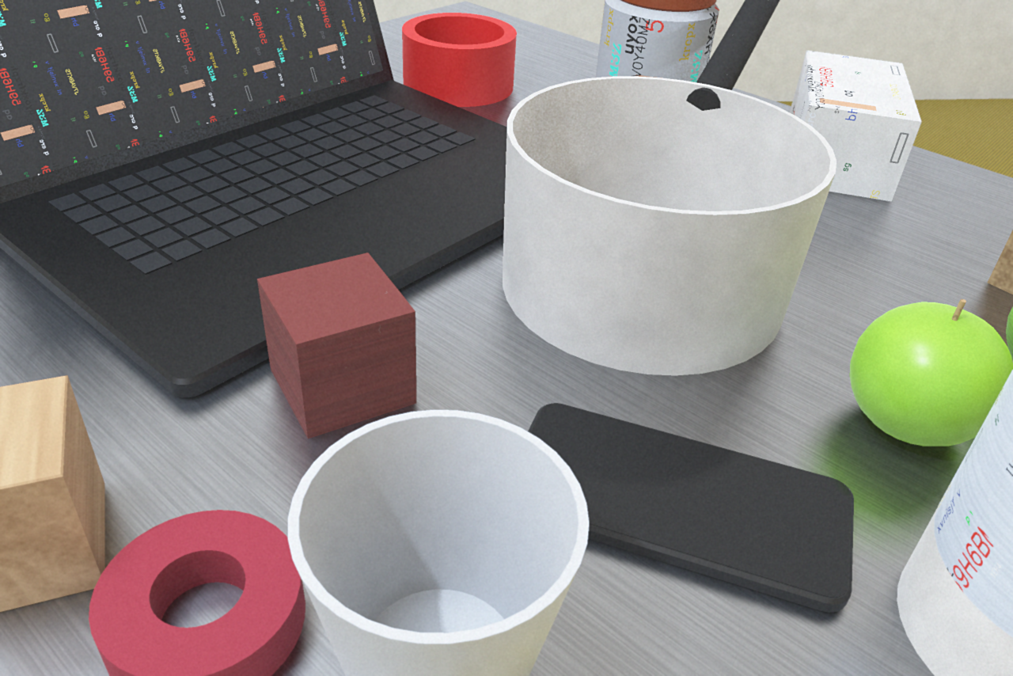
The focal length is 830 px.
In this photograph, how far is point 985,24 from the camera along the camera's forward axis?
2963mm

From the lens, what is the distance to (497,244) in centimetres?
52.2

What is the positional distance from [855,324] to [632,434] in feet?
0.580

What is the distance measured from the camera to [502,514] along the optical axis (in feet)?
0.950

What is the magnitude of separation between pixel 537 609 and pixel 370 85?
559mm

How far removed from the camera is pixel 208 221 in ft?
1.649

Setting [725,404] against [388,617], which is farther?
[725,404]

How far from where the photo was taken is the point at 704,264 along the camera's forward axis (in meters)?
0.386

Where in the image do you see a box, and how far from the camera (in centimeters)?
(859,119), 57.2 centimeters

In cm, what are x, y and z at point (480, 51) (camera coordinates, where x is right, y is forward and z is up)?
(-2.1, 67.2, 23.0)

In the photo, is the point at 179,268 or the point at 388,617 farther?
the point at 179,268

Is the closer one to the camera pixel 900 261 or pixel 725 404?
pixel 725 404

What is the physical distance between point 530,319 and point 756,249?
0.407 feet

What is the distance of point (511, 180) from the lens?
16.83 inches

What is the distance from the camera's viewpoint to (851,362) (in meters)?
0.398

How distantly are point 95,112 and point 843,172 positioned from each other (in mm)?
510

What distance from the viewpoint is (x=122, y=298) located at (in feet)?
1.430

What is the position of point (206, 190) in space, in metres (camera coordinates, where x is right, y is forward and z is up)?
(-0.191, 0.531, 0.094)
